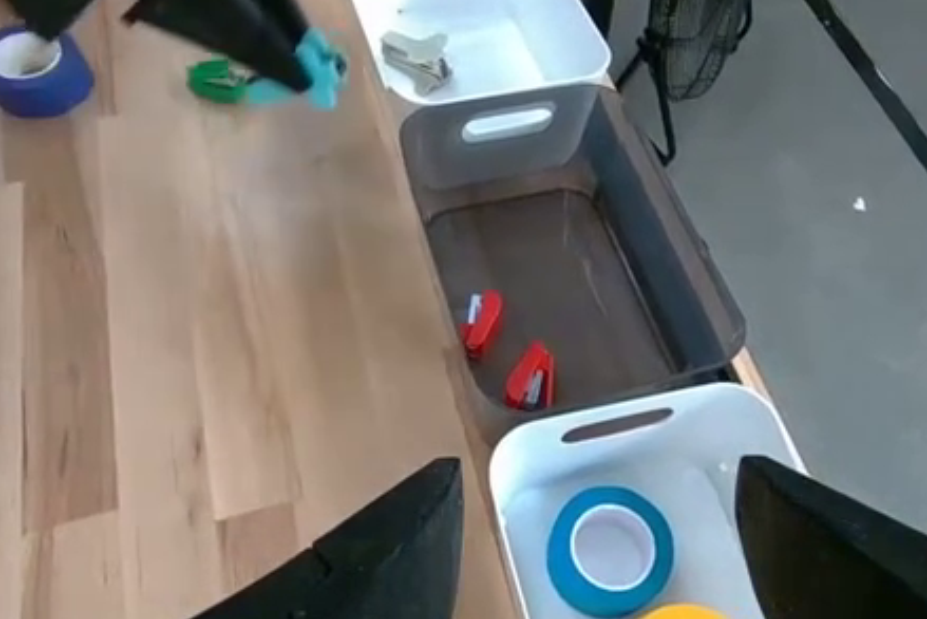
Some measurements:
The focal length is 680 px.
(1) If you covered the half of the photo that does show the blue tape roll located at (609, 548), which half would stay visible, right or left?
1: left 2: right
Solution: 1: left
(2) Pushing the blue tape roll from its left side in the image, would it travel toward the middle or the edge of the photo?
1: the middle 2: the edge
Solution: 2: the edge
